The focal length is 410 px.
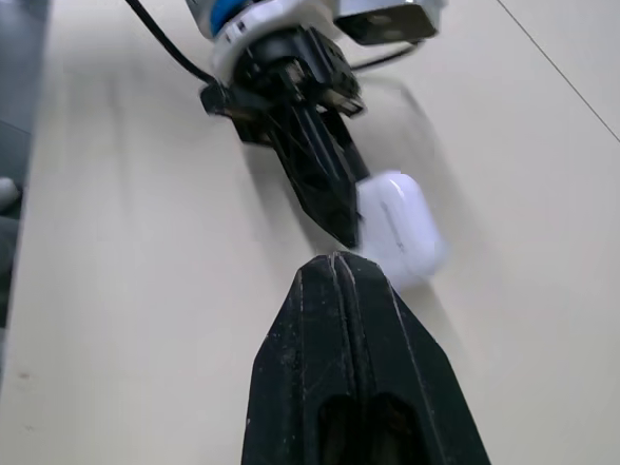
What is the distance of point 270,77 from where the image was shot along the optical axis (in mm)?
184

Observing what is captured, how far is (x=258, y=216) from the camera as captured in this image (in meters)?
0.235

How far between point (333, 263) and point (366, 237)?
0.093m

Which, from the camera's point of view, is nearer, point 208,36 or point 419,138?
point 208,36

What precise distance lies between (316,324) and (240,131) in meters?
0.168

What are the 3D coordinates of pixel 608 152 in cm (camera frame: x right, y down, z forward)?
(21.4, -5.7, 29.2)

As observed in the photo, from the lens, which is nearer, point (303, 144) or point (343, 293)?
point (343, 293)

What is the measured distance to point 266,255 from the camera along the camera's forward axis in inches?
8.77

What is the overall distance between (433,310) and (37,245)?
0.212m

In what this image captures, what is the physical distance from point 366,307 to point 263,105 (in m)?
0.143

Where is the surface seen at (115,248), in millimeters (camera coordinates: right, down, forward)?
(-104, 9, 216)

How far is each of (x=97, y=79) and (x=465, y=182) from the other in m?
0.261

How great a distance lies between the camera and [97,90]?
0.275m

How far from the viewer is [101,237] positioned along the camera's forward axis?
8.60 inches

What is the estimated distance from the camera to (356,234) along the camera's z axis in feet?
0.584

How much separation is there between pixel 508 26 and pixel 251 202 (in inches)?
11.58

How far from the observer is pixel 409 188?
175 millimetres

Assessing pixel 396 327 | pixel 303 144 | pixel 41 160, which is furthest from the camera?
pixel 41 160

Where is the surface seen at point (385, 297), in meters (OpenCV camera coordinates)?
(0.013, 0.012, 0.073)

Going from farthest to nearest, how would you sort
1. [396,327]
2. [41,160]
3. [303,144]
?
[41,160], [303,144], [396,327]

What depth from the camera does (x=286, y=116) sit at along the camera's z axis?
187mm

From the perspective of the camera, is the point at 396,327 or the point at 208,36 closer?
the point at 396,327

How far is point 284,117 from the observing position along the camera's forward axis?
18.8 centimetres
